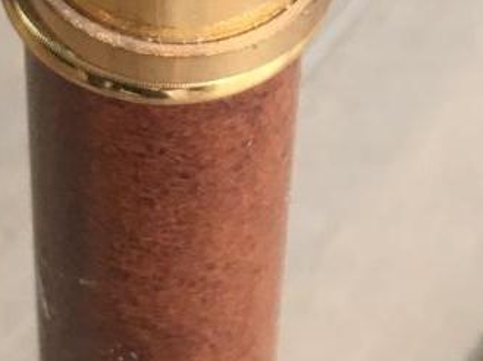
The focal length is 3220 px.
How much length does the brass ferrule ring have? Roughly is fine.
close to 34 mm
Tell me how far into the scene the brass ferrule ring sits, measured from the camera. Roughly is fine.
Approximately 365 mm.
